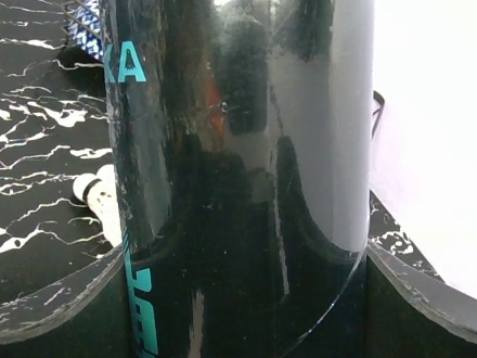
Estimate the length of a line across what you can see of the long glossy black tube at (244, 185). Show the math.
True size ≈ 5.7 cm
Endpoints: (118, 185), (368, 185)
Size in pixels = 368 − 118 = 250 px
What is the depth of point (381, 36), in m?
0.623
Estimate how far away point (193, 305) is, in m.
0.089
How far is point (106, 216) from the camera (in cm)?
36.7
